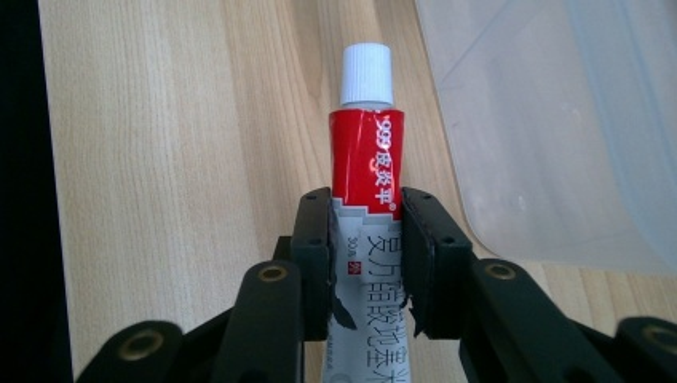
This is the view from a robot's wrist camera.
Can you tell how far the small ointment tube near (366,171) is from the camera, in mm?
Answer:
Its depth is about 85 mm.
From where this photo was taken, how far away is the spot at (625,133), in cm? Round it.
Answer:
That's 19 cm.
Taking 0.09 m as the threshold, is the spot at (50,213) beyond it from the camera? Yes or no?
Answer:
Yes
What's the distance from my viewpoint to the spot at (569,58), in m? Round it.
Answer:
The camera is 0.19 m from the spot at (569,58).
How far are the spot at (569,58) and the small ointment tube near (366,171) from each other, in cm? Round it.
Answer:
Around 17 cm.
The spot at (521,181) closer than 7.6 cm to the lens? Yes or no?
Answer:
No
